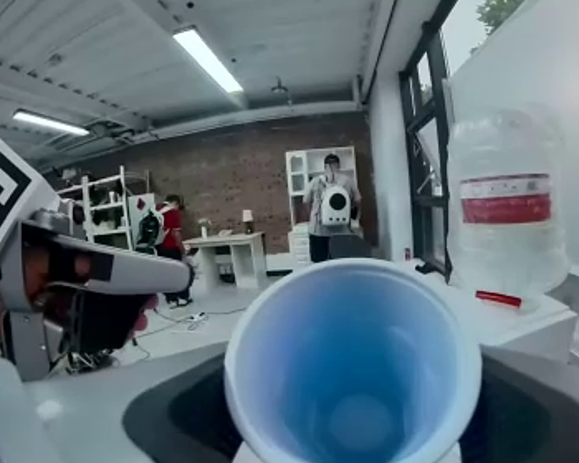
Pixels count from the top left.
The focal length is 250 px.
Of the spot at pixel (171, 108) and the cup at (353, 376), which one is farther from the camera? Given the cup at (353, 376) and the spot at pixel (171, 108), the farther one from the lens is the spot at pixel (171, 108).
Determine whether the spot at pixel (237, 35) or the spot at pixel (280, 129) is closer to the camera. Of the spot at pixel (237, 35) and the spot at pixel (280, 129), the one in front from the camera's view is the spot at pixel (237, 35).
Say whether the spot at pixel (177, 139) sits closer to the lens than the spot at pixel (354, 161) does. nope
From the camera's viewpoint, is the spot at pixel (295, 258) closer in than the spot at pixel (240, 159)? yep
